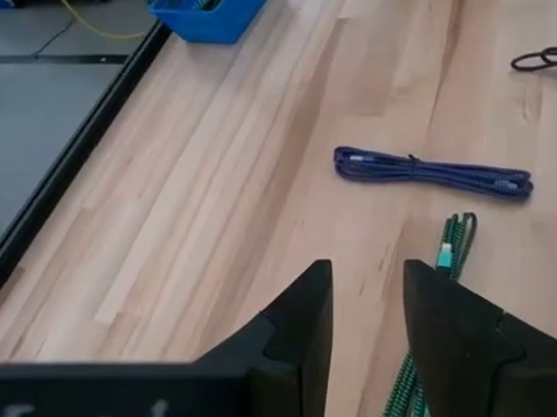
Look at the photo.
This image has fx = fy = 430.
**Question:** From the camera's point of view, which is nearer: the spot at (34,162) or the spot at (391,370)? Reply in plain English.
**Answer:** The spot at (391,370) is nearer the lens.

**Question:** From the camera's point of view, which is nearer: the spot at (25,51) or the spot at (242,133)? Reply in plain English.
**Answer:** The spot at (242,133) is nearer the lens.

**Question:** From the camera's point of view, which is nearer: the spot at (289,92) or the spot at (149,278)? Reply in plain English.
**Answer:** The spot at (149,278) is nearer the lens.

